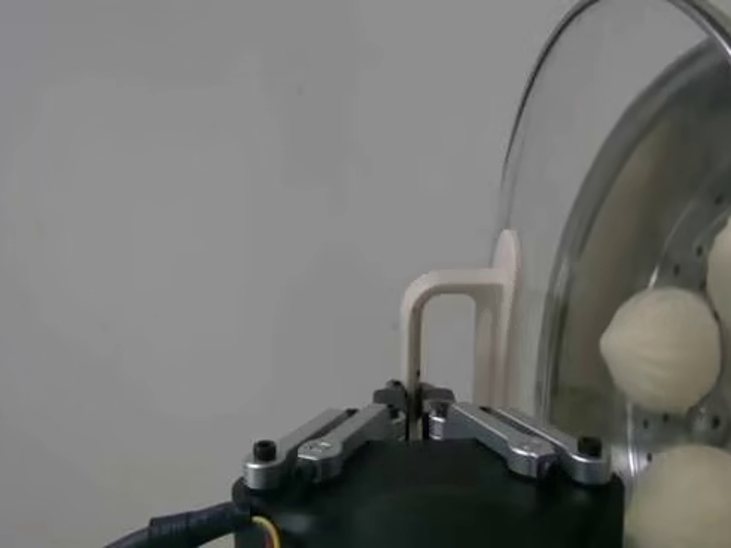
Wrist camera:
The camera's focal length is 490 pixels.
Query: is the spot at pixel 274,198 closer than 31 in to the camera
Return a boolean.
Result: true
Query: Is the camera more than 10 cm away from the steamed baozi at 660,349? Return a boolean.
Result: true
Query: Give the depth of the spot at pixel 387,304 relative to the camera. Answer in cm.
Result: The camera is 53.9 cm from the spot at pixel 387,304.
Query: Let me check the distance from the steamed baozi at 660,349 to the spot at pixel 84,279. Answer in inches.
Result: About 22.5 in, straight-line.
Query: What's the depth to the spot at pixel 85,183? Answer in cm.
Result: About 54.4 cm from the camera.
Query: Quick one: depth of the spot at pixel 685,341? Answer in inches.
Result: 10.5 in.
